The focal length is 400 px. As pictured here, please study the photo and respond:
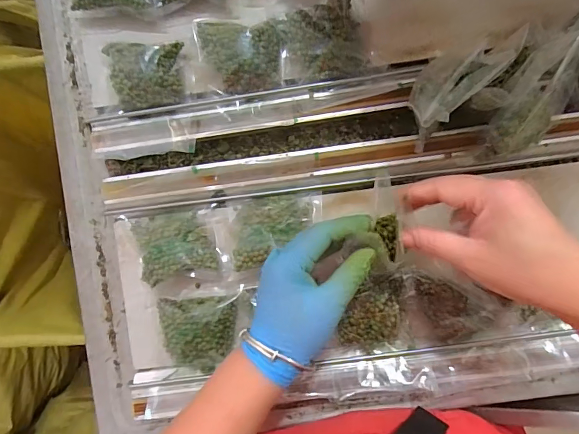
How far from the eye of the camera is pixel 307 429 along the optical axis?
42.8cm

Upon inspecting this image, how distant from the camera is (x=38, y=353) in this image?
0.992 m

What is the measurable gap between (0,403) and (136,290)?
0.754 meters

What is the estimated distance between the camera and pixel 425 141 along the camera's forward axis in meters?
0.399

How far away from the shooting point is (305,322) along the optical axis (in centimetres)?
30.0

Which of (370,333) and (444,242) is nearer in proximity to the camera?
(444,242)

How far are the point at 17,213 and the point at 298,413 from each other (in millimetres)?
644

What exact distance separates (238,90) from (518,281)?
30.7 cm

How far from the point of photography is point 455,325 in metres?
0.401

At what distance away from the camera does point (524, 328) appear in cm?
40.3

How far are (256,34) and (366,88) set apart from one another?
4.84 inches

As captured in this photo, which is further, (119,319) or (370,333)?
(119,319)

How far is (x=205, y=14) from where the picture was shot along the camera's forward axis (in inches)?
16.67

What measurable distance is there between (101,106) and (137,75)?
0.215 feet

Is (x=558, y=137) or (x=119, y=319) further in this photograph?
(x=119, y=319)

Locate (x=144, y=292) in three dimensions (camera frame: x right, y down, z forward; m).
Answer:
(-0.157, 0.081, 0.428)

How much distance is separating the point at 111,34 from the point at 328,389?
0.440 metres

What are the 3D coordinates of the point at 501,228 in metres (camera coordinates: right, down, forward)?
(0.140, 0.008, 0.261)

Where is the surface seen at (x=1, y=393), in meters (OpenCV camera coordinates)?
(-0.651, 0.399, 0.893)

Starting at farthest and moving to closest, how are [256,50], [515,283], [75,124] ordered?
[75,124] > [256,50] > [515,283]

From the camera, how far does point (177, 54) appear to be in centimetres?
41.4

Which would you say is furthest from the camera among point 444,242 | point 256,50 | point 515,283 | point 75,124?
point 75,124

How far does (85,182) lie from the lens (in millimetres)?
452
